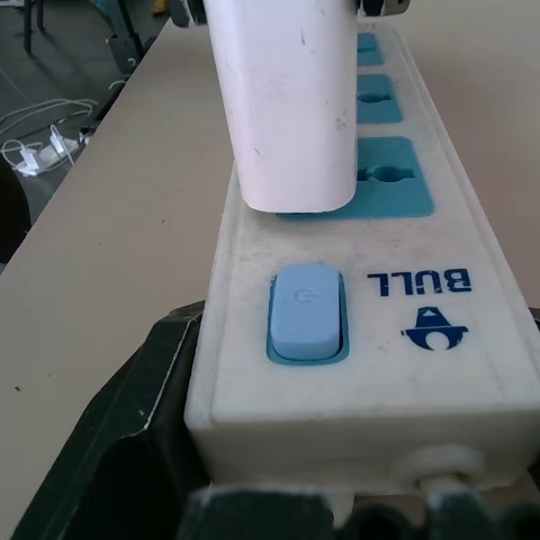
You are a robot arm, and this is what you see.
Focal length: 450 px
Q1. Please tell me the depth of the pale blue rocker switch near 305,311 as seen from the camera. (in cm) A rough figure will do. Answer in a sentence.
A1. The range from the camera to the pale blue rocker switch near 305,311 is 7 cm.

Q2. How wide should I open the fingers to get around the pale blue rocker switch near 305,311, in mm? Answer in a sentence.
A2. The width across the pale blue rocker switch near 305,311 works out to 11 mm.

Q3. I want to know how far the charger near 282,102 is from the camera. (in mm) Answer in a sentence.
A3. The range from the camera to the charger near 282,102 is 69 mm.

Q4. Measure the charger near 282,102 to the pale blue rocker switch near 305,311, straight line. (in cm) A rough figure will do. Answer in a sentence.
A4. Between the charger near 282,102 and the pale blue rocker switch near 305,311, the distance is 3 cm.

